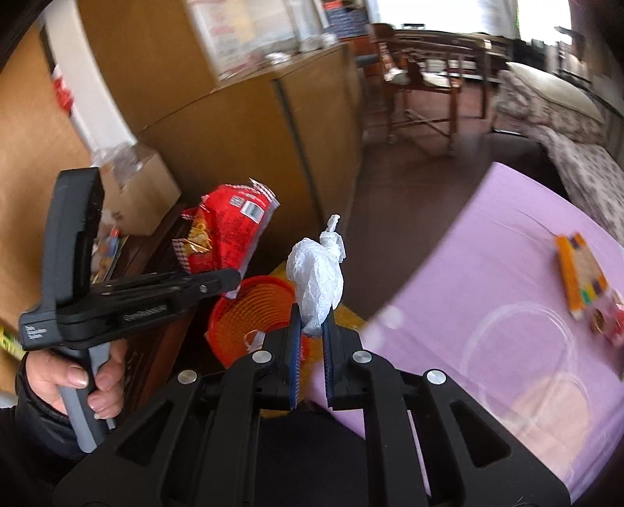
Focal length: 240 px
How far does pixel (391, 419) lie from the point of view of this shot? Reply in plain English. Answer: From where the picture was taken, pixel (391, 419) is about 0.048 metres away.
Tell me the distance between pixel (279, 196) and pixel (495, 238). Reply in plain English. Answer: The segment joining pixel (279, 196) and pixel (495, 238) has a length of 0.527 metres.
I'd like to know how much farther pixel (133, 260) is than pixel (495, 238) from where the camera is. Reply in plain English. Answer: Depth-wise, pixel (133, 260) exceeds pixel (495, 238) by 0.297 metres.
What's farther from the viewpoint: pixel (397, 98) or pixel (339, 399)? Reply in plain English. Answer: Ranking pixel (397, 98) and pixel (339, 399) by depth, the farther comes out as pixel (397, 98).
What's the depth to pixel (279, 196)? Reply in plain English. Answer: The distance from the camera to pixel (279, 196) is 0.639 metres.
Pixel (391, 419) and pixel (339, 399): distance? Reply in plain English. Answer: The distance separating pixel (391, 419) and pixel (339, 399) is roughly 0.019 metres.
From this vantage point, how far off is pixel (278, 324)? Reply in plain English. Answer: Judging by eye, pixel (278, 324) is 0.629 metres from the camera.
